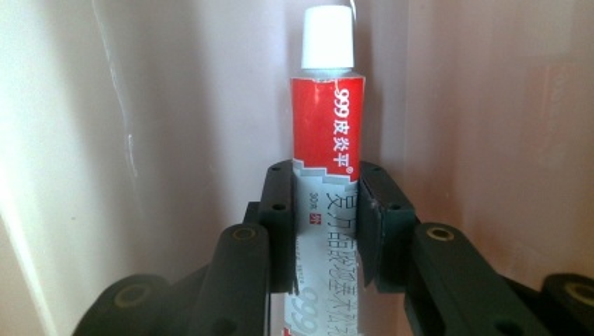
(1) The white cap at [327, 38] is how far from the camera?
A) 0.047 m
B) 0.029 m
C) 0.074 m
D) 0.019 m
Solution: C
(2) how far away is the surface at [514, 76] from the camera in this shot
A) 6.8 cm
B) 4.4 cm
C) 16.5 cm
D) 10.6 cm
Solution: D
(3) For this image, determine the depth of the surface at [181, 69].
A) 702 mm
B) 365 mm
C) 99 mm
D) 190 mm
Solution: C
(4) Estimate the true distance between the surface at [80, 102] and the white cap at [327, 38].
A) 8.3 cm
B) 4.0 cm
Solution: A
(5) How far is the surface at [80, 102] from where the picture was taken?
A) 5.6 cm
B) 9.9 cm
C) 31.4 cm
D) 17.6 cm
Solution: B
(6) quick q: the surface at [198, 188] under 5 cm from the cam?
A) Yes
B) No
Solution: B
